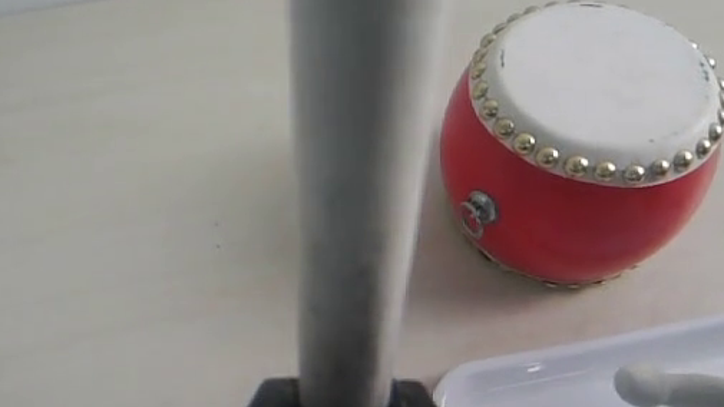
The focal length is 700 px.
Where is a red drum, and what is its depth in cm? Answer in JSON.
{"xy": [588, 116], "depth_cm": 33.5}
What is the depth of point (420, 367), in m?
0.375
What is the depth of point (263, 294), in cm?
40.1
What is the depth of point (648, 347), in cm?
37.8
